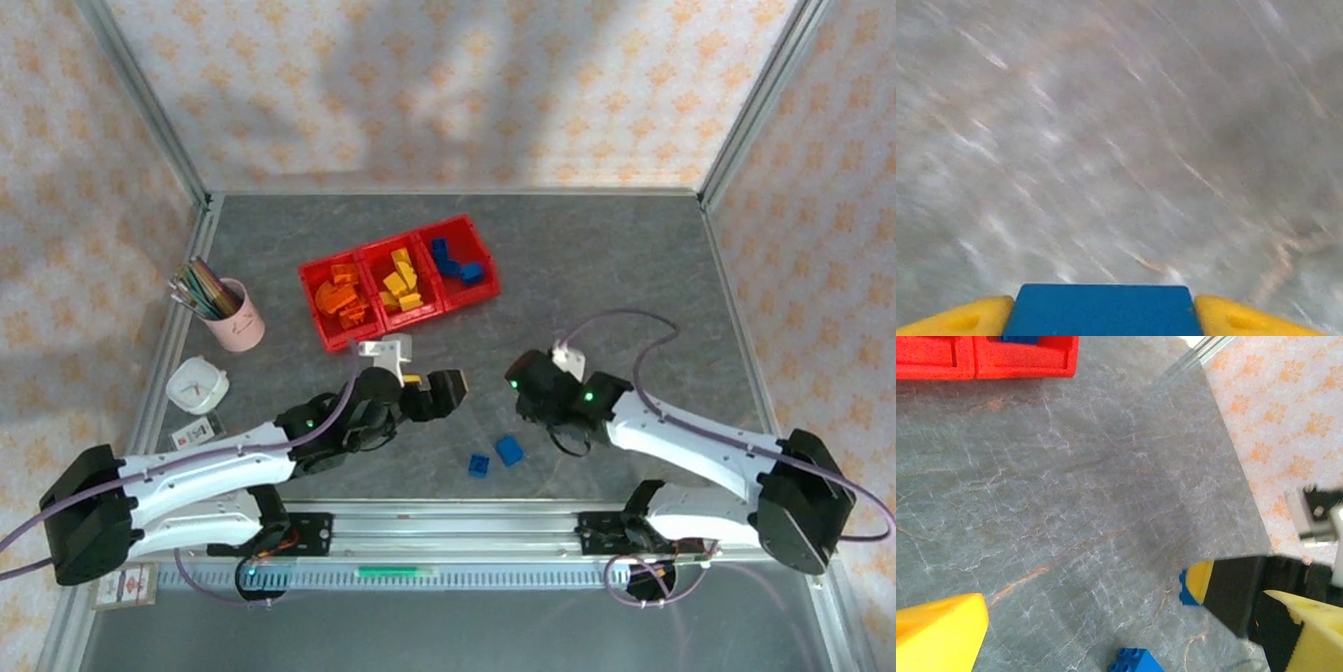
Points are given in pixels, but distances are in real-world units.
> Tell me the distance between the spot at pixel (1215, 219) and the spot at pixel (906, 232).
10.8 cm
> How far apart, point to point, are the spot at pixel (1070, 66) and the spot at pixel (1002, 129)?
3.2 cm
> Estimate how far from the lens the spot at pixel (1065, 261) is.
17.1 cm
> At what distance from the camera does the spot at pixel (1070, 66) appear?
16.6 cm
